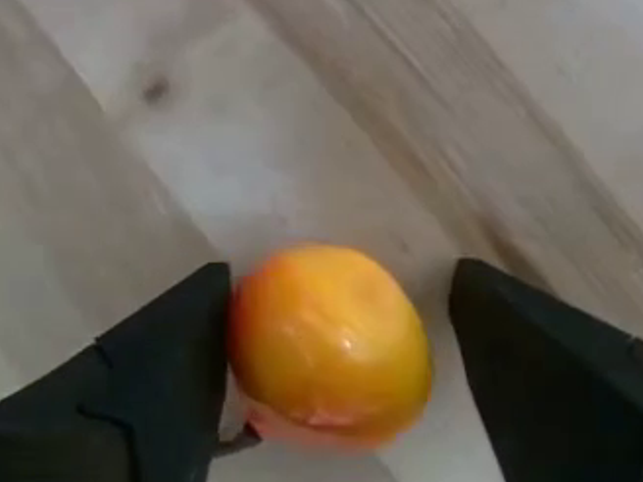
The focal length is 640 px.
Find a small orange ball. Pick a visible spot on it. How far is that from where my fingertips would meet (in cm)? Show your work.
Where the fingertips would meet: at (361, 296), depth ≈ 10.9 cm
Small orange ball: at (326, 330), depth ≈ 9.0 cm
Forward = object depth − fingertip depth = 9.0 − 10.9 = -1.9 cm
Right of the fingertips ≈ -0.7 cm
Down from the fingertips ≈ 0.2 cm
Distance = √(forward² + right² + down²) = √((-1.9)² + (-0.7)² + 0.2²) = 2.0 cm
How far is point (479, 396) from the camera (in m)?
0.096
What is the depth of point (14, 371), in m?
0.117
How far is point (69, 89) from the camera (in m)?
0.113
